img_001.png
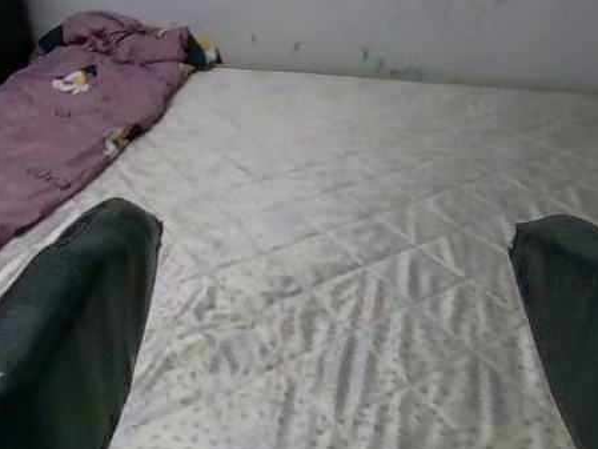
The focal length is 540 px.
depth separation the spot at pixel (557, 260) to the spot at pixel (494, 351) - 533 mm.
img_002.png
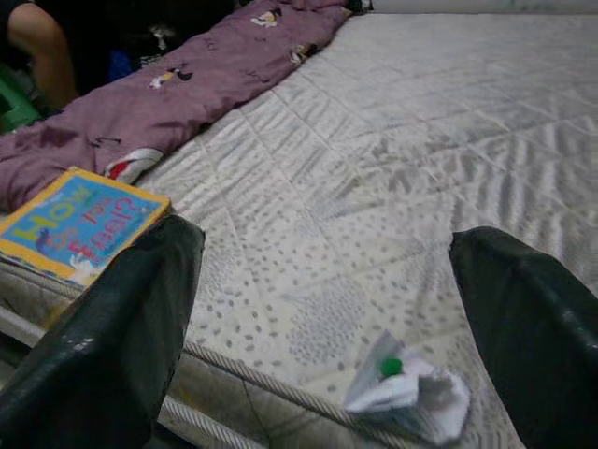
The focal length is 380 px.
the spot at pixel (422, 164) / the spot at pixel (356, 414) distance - 392 mm.
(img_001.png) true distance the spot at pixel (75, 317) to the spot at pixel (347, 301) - 632 mm.
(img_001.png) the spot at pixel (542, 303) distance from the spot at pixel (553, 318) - 4 mm.
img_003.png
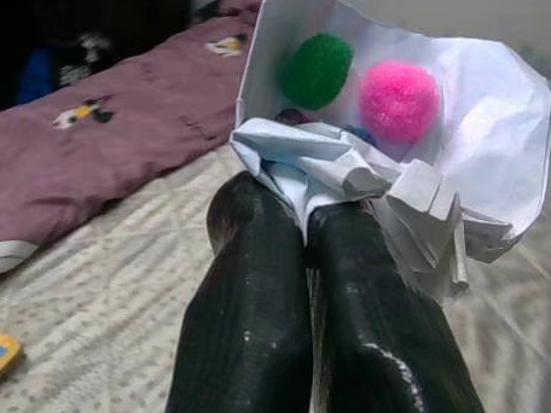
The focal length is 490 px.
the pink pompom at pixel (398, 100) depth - 124 mm.
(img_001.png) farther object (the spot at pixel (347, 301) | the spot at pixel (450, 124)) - The spot at pixel (450, 124).
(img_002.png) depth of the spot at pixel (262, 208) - 526 mm.
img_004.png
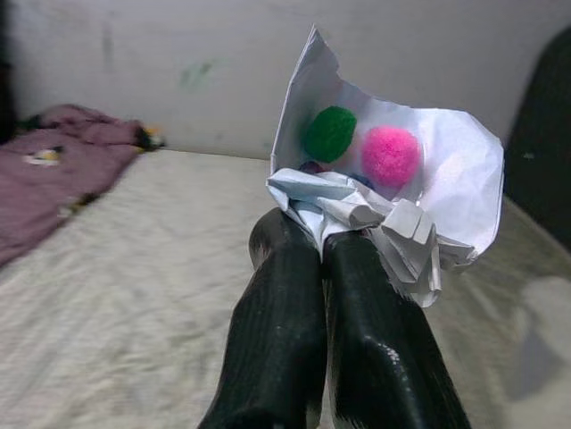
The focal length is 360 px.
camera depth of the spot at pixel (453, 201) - 124 mm.
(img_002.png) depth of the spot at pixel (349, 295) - 398 mm.
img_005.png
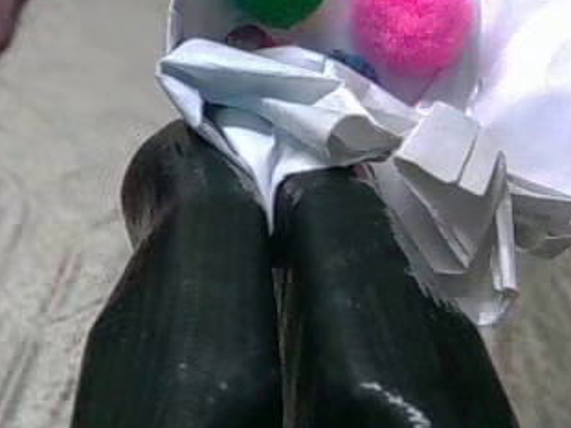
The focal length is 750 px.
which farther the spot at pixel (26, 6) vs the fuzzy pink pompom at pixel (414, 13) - The spot at pixel (26, 6).
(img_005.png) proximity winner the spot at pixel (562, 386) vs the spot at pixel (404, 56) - The spot at pixel (404, 56).
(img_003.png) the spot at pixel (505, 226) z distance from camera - 109 mm.
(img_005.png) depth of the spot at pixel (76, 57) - 1033 mm.
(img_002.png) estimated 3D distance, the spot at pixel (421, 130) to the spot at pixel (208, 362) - 511 mm.
